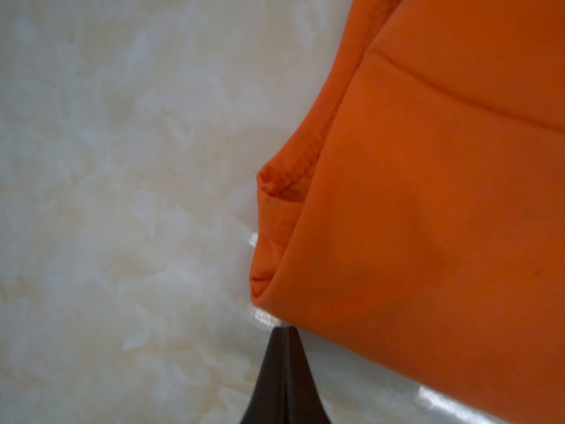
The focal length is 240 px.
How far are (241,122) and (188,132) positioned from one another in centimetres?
2.5

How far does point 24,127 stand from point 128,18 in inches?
3.38

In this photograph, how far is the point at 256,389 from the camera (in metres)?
0.066

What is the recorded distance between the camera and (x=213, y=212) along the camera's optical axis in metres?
0.105

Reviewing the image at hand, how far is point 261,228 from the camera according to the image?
0.097 meters

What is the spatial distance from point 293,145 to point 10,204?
0.172m

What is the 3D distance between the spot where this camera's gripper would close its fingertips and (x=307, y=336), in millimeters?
9

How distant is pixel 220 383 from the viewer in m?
0.110

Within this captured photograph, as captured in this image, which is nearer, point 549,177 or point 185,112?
point 549,177

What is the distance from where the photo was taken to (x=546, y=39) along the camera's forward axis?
0.225 ft

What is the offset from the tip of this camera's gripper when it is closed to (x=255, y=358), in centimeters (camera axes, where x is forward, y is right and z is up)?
(0.8, -1.3, -1.1)

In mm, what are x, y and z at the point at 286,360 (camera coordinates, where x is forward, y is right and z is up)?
(76, 1, -44)

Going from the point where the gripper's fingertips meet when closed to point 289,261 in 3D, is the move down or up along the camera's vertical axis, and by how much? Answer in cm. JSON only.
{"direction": "up", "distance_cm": 3.1}

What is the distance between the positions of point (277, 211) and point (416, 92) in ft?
0.204

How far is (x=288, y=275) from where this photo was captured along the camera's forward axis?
92 millimetres

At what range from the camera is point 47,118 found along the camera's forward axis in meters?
0.127

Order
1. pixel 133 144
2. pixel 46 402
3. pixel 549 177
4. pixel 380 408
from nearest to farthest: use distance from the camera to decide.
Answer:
pixel 549 177 → pixel 380 408 → pixel 133 144 → pixel 46 402

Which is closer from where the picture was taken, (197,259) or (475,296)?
(475,296)

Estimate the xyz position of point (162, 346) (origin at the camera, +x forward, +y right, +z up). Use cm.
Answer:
(11.8, -5.8, -6.1)

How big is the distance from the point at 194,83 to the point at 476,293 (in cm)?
13.0

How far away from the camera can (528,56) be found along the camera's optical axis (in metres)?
0.070

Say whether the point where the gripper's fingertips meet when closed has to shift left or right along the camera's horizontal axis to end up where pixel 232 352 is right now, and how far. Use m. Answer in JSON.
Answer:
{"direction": "left", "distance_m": 0.024}

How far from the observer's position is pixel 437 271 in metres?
0.080

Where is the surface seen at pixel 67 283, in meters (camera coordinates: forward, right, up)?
(0.133, -0.118, -0.037)

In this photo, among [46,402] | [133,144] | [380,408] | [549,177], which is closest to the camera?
[549,177]

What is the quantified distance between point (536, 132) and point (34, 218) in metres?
0.229

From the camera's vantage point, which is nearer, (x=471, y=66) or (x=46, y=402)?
(x=471, y=66)
